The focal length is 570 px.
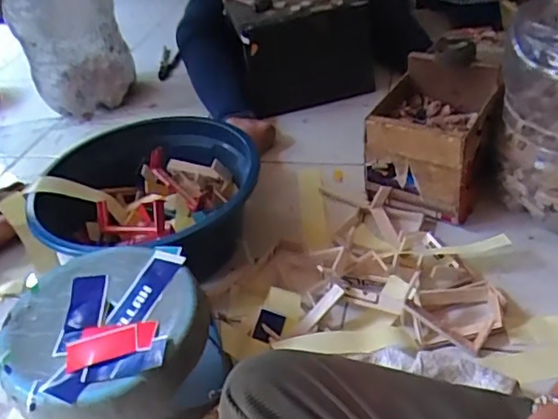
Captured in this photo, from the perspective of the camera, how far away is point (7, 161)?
1226 mm

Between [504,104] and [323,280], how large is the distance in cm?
38.1

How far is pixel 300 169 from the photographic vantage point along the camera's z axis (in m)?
1.11

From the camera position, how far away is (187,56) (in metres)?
1.27

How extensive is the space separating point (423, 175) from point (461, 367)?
0.32m

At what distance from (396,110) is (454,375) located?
452 mm

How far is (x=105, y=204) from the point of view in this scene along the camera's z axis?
34.90 inches

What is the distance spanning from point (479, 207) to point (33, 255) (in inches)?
29.17

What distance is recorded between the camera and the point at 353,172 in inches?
42.13

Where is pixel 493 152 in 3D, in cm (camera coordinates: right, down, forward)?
(34.4, -9.2, 91.1)

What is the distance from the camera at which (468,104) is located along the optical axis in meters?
0.94

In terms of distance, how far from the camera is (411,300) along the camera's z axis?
0.74 metres

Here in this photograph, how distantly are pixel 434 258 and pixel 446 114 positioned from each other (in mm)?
259

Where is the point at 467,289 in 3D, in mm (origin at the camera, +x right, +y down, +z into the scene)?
(268, 113, 810)

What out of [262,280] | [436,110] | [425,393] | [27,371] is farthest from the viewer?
[436,110]

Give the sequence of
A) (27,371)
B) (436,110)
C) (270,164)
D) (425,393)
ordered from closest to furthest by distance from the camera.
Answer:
(425,393)
(27,371)
(436,110)
(270,164)

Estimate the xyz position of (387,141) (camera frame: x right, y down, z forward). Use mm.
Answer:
(168, -106, 880)

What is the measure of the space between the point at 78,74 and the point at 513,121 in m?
0.89

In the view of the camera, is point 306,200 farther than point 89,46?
No

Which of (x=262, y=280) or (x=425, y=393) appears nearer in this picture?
(x=425, y=393)

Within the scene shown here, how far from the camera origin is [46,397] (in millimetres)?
555

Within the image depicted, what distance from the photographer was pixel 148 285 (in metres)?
0.66

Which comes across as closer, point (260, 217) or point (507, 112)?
point (507, 112)
